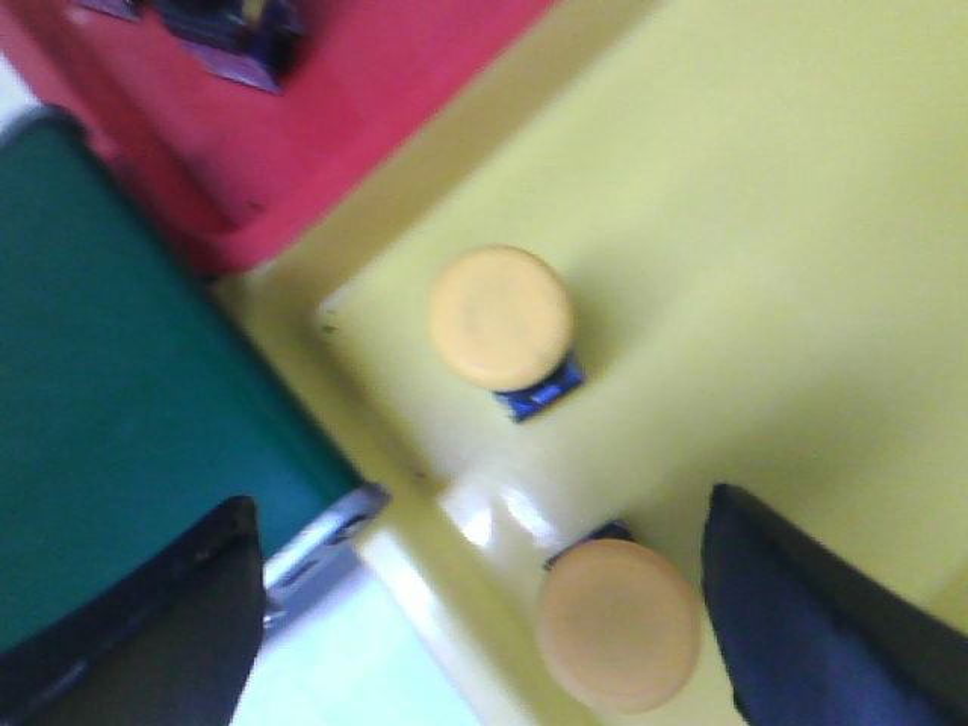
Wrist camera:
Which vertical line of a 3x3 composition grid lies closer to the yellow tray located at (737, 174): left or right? right
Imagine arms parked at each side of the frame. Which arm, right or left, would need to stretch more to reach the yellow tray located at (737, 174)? left
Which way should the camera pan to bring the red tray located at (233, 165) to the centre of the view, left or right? left
